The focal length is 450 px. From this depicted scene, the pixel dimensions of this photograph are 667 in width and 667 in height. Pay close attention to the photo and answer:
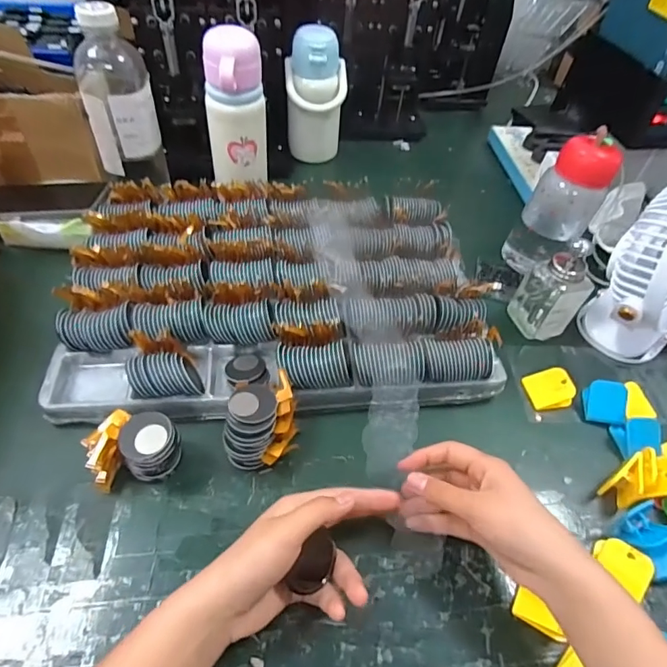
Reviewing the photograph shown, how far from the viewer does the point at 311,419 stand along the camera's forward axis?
1.401 ft

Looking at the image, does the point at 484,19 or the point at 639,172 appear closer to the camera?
the point at 639,172

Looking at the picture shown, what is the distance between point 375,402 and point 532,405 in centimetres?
18.4

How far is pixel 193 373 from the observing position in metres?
0.421

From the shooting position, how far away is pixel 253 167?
1.957 ft

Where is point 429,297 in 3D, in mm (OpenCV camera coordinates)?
(102, -39, 475)

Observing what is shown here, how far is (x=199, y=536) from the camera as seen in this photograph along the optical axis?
0.366 metres

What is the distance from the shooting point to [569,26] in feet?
2.407

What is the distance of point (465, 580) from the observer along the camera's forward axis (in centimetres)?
35.8

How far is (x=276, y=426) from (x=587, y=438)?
313 mm

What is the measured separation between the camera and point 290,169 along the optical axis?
0.733 metres

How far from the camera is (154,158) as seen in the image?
1.940 feet

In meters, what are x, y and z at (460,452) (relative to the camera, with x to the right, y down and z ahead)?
(0.103, 0.096, 0.364)

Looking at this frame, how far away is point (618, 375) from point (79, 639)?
0.584 meters

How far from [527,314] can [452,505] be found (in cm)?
28.5

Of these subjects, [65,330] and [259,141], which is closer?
[65,330]

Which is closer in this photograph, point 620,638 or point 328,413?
point 620,638

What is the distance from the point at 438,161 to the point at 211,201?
1.488ft

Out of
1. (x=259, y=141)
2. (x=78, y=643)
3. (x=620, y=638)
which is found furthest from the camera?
(x=259, y=141)

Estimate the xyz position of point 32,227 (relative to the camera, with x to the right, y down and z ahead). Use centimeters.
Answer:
(-36.2, -12.7, 53.6)

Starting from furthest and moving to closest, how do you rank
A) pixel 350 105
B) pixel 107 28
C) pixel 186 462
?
1. pixel 350 105
2. pixel 107 28
3. pixel 186 462

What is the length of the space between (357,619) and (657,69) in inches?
25.62

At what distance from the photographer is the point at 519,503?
315mm
